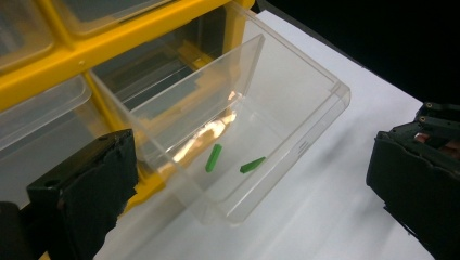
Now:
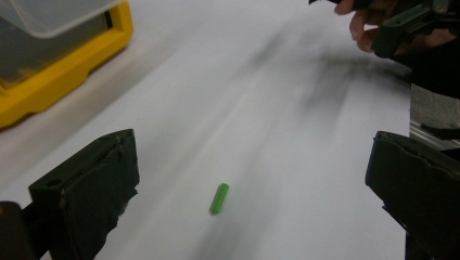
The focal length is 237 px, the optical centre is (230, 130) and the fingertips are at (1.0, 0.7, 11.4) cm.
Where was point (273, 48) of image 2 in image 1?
[341, 146]
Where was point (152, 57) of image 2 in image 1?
[239, 145]
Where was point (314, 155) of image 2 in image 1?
out of view
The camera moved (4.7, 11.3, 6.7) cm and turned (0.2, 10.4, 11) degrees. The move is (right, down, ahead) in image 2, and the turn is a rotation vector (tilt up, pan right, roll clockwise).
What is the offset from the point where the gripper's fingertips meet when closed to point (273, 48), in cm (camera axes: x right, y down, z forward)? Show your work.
Same point in image 1: (341, 146)
Lens distortion: small
With the camera's turn undone = (341, 146) rotated by (-0.2, -10.4, -11) degrees = (293, 130)
Disparity in y = 130 - 48 = 82 px
Pixels from centre = 130 - 130 = 0 px
Depth = (focal length · move down - pixels from centre · move ahead) / disparity = (237 · 11.3 - 0 · 6.7) / 82 = (2678.1 - 0) / 82 = 2678.1 / 82 = 32.7 cm
Right of the camera ≈ 6.1 cm
Down from the camera ≈ -11.4 cm
Offset = (right, down, depth) - fingertips = (6.1, -11.4, 32.7) - (1.0, 0.7, 11.4) = (5.1, -12.1, 21.3) cm
Is that point where the fingertips would close? no
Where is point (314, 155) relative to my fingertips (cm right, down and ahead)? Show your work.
Same point in image 1: out of view, so can't triangulate
Depth by eye ≈ 23.2 cm
Right of the camera = (x - centre x) · depth / focal length = (314 - 230) · 23.2 / 237 = 8.2 cm
Down from the camera = (y - centre y) · depth / focal length = (155 - 130) · 23.2 / 237 = 2.4 cm
Offset = (right, down, depth) - fingertips = (8.2, 2.4, 23.2) - (1.0, 0.7, 11.4) = (7.2, 1.7, 11.8) cm
Is that point where the fingertips would close? no
